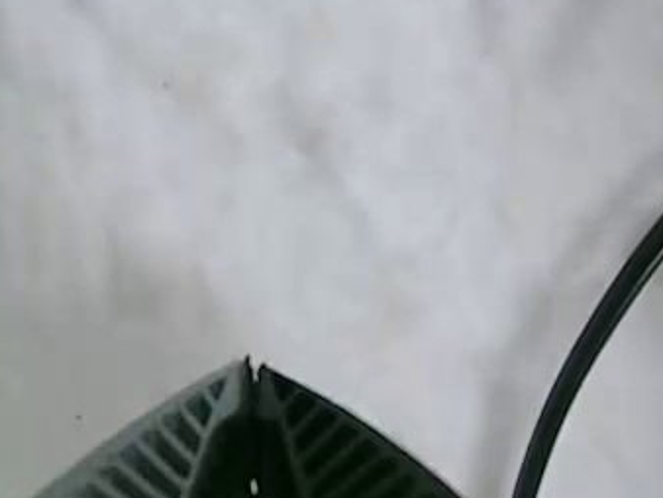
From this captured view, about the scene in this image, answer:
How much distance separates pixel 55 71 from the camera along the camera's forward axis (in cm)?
16.5

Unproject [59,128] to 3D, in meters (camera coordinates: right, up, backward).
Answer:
(-0.051, 0.023, -0.165)

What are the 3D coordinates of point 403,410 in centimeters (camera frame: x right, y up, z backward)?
(1.2, -2.8, -15.4)

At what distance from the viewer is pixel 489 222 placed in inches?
5.92

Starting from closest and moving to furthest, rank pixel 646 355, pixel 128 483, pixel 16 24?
1. pixel 128 483
2. pixel 646 355
3. pixel 16 24

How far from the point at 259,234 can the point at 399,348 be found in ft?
0.104

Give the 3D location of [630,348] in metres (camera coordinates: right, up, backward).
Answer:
(0.049, -0.016, -0.146)

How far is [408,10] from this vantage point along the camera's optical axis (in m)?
0.152

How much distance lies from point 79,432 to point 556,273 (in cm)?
9.1

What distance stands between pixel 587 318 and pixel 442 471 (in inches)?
1.40

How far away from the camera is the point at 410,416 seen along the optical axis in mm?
154

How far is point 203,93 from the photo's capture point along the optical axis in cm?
15.9

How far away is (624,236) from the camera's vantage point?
14.6 centimetres

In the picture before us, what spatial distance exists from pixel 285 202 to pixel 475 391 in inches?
1.82

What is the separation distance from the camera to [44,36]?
6.50 inches

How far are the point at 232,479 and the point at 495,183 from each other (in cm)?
7.0

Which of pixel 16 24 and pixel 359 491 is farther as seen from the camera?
pixel 16 24

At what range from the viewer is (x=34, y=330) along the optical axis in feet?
0.546

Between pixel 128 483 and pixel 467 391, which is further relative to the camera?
pixel 467 391

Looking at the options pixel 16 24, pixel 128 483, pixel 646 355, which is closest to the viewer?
pixel 128 483

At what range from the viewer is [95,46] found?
163 mm
